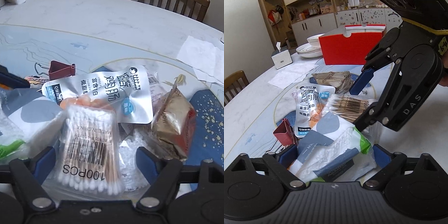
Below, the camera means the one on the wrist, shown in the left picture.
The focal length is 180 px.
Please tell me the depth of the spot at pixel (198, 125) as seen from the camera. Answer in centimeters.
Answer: 23.9 centimeters
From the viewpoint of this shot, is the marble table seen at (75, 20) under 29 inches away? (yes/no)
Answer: yes
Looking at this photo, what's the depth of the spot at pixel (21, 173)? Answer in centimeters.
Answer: 7.5 centimeters
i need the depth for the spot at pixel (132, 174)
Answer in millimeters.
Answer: 161 millimeters
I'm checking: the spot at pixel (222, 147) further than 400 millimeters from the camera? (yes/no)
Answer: no
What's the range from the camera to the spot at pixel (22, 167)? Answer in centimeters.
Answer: 8.1 centimeters
